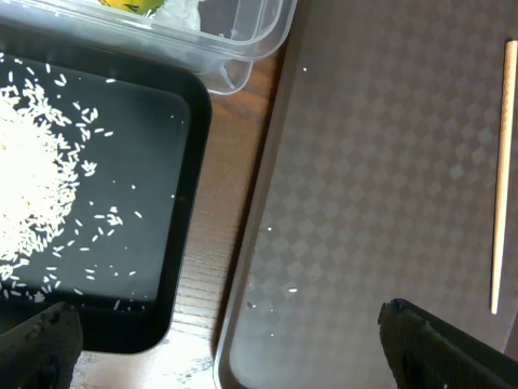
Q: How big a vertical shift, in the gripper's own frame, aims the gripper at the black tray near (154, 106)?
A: 19 millimetres up
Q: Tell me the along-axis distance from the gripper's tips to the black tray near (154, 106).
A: approx. 180 millimetres
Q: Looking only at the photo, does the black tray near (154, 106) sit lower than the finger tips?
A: no
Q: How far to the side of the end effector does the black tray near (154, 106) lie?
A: 52 millimetres to the left
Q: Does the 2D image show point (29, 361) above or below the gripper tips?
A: below
